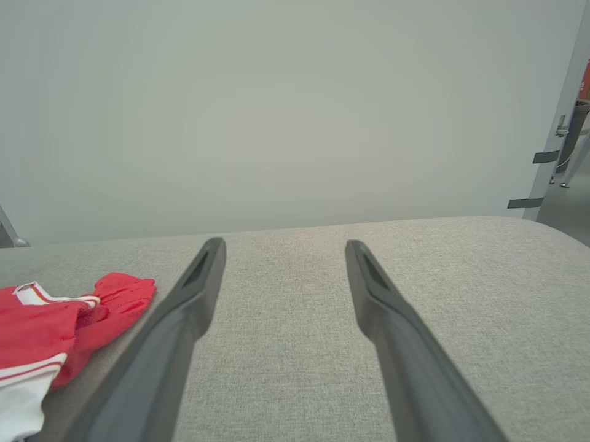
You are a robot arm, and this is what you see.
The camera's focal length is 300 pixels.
(1) Let me know how far beyond the point at (259, 355) the point at (40, 19) sits along the viewing direction. Give it in centimeters. Reply in plain English.
Solution: 23.5 centimeters more distance.
(2) I want the one farther from the camera, the point at (434, 180) or the point at (54, 257). Reply in plain English.
Solution: It would be the point at (434, 180).
(3) How far is the pale wall panel near (250, 110) from where the picture was taken in centimeters? Reply in plain English.
Solution: 53.3 centimeters from the camera.
(4) Which one is more in the foreground, the point at (462, 102) or the point at (391, 263)? Reply in plain English.
Solution: Going with the point at (391, 263).
(5) What's the range from the camera to the point at (213, 412) in centimeters? Reply in plain English.
Solution: Somewhere near 19.9 centimeters.
(6) How long would a straight line from the point at (462, 102) to the pale wall panel near (250, 110) be in centimeters? Reply in plain English.
Solution: Looks like 35.9 centimeters.
(7) Length of the straight line joining the point at (40, 19) and the point at (391, 263) in centimeters? Reply in plain English.
Solution: Roughly 68.5 centimeters.
(8) Now find how far the point at (259, 355) is from the point at (434, 180). Give it in centimeters. Reply in plain English.
Solution: Roughly 48.9 centimeters.
